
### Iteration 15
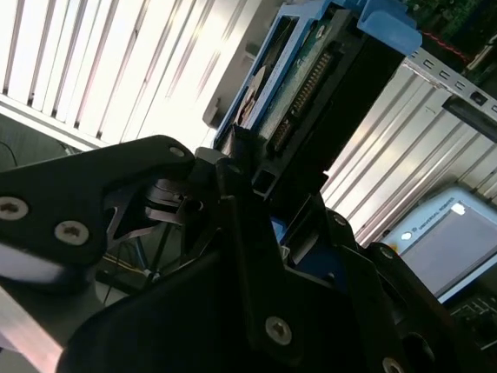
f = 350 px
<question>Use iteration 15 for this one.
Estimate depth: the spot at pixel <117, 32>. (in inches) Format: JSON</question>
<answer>{"value_in": 19.9}</answer>
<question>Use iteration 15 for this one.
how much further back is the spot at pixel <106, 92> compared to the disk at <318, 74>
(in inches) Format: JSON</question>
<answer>{"value_in": 17.1}</answer>

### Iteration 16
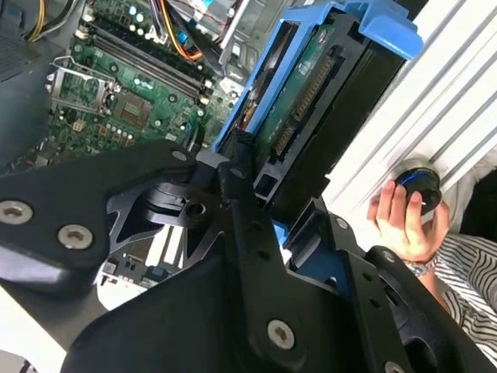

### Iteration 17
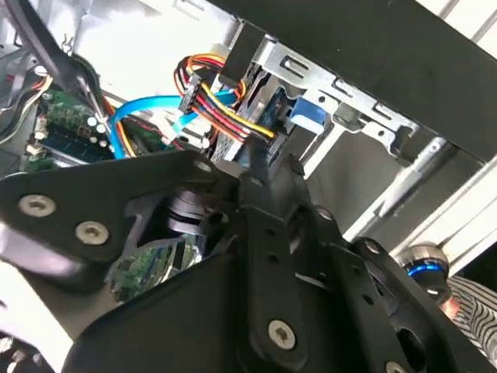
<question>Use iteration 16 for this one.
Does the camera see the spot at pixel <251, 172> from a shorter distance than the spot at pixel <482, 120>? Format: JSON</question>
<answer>{"value": true}</answer>
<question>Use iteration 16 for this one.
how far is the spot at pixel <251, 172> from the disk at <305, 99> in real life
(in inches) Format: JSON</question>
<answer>{"value_in": 1.3}</answer>
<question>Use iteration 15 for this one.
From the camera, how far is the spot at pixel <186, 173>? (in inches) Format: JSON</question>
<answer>{"value_in": 4.3}</answer>
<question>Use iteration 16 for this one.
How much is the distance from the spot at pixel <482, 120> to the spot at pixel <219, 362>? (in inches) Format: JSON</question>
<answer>{"value_in": 20.2}</answer>
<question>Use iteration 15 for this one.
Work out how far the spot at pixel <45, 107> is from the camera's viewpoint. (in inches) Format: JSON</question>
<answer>{"value_in": 22.5}</answer>
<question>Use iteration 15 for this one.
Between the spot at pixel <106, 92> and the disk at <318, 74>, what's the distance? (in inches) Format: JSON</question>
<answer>{"value_in": 20.4}</answer>
